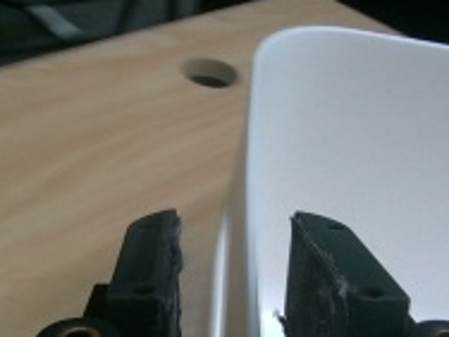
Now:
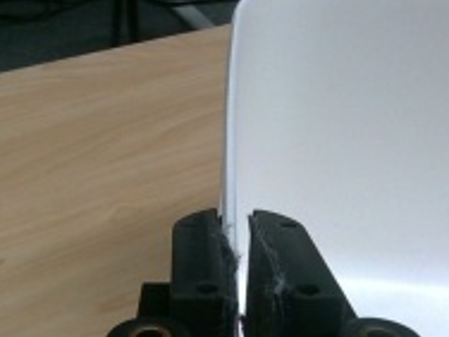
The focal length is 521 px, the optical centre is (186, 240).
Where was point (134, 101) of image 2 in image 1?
[11, 141]
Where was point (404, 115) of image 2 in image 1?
[326, 170]
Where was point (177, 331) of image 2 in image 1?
on the gripper
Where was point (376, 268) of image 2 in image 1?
hidden
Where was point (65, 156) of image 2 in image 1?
out of view
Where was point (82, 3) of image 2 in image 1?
out of view
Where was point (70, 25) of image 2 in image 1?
out of view
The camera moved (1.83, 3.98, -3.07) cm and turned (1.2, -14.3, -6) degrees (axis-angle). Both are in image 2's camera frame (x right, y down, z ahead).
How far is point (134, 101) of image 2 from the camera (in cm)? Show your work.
In image 1: (11, 141)
Lens distortion: small
With the camera's turn undone = (11, 141) rotated by (-1.2, 14.3, 6) degrees = (157, 146)
Parallax in y = 146 − 101 = 45 px
Pixels from centre = 146 − 240 = -94 px
Depth = (focal length × move down − pixels from centre × move ahead) ÷ parallax = (521 × 3.98 − (-94) × (-3.07)) ÷ 45 = (2073.58 − 288.58) ÷ 45 = 1785 ÷ 45 = 39.7 cm
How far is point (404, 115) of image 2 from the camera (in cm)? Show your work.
In image 1: (326, 170)
Lens distortion: small
With the camera's turn undone = (326, 170) rotated by (-1.2, 14.3, 6) degrees = (485, 198)
Parallax in y = 198 − 115 = 83 px
Pixels from centre = 198 − 240 = -42 px
Depth = (focal length × move down − pixels from centre × move ahead) ÷ parallax = (521 × 3.98 − (-42) × (-3.07)) ÷ 83 = (2073.58 − 128.94) ÷ 83 = 1944.64 ÷ 83 = 23.4 cm
